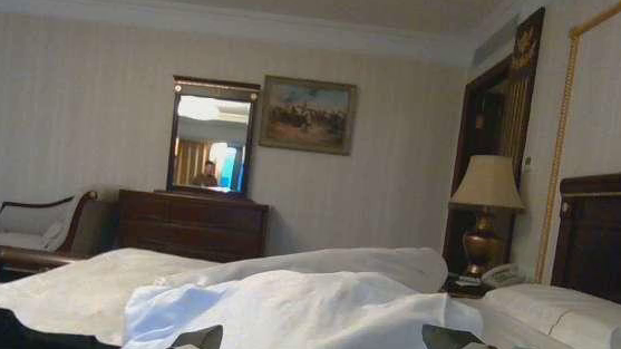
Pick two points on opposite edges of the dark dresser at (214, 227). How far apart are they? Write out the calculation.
True size ≈ 112.0 cm
Opposite edges: (120, 217), (266, 233)
Apparent size = √((266 - 120)² + (233 - 217)²) = 147 px
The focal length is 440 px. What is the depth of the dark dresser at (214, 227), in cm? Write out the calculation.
Depth = focal length · true size / apparent size = 440 · 112.0 / 147 = 335.2 cm
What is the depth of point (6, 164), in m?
3.788
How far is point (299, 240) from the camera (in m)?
3.860
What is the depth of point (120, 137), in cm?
378.8
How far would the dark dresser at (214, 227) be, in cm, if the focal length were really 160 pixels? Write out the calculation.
Depth = focal length · true size / apparent size = 160 · 112.0 / 147 = 121.9 cm
